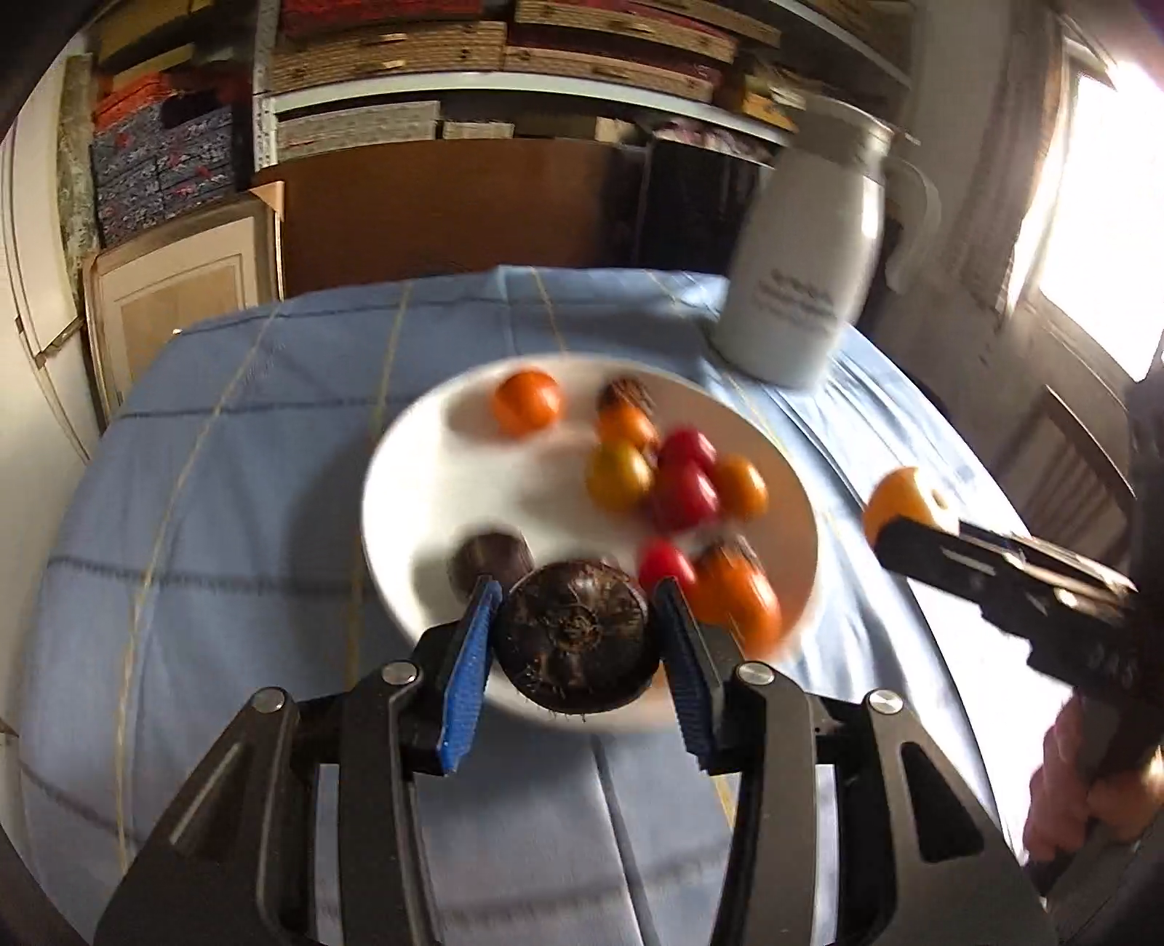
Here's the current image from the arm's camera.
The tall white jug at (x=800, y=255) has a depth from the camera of 12.8 in.
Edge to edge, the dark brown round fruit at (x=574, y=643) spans 1.6 in.
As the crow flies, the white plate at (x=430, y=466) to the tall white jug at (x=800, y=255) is 13.8 in.
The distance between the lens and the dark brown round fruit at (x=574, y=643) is 4.0 in.
